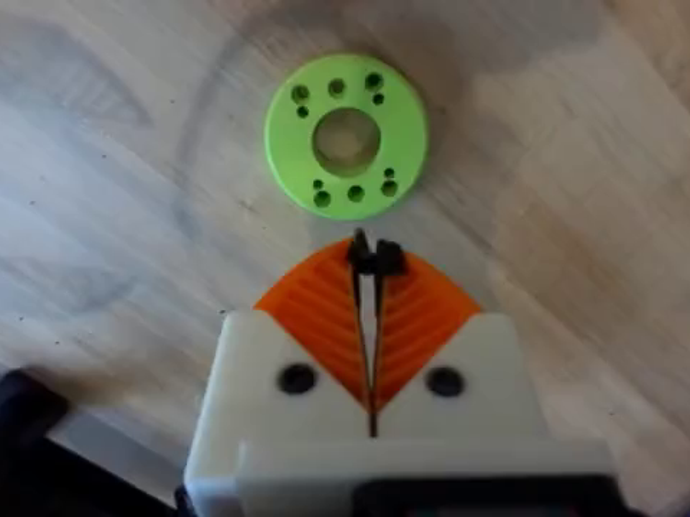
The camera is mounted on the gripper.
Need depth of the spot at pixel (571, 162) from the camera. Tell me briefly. 12.2 inches.
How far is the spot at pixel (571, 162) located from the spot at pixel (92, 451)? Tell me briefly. ~15.1 inches
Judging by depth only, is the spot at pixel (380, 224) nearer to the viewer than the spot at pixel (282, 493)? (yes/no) No
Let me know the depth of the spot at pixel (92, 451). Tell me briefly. 15.3 inches from the camera.
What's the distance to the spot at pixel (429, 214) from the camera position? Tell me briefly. About 12.6 inches.
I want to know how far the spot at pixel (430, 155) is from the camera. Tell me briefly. About 12.0 inches from the camera.
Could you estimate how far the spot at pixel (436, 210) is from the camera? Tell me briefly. It's about 12.6 inches away.
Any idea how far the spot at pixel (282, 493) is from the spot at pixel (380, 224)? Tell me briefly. I get 9.1 inches.
